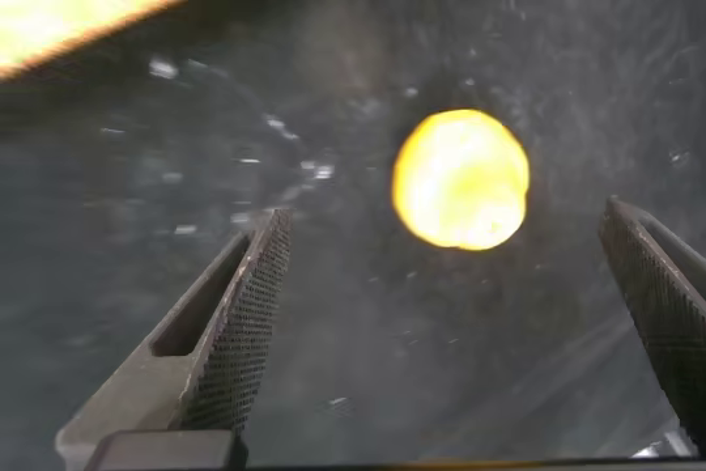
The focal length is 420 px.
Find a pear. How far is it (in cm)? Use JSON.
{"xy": [460, 179], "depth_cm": 20.4}
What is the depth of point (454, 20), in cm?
23.8
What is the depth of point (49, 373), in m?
0.220
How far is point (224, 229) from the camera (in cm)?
22.9
